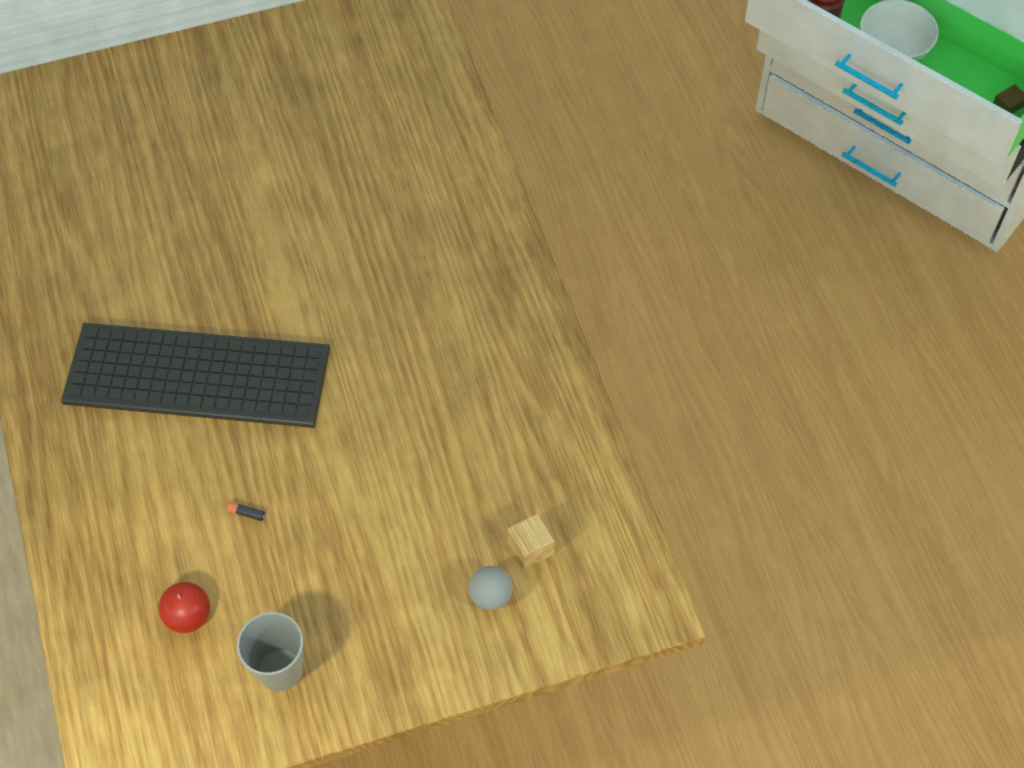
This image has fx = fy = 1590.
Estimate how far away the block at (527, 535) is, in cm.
207.1
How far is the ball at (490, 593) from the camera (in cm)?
203.4
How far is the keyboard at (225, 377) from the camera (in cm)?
225.3
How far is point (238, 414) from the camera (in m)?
2.204
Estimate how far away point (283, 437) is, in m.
2.201
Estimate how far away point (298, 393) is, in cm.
221.6
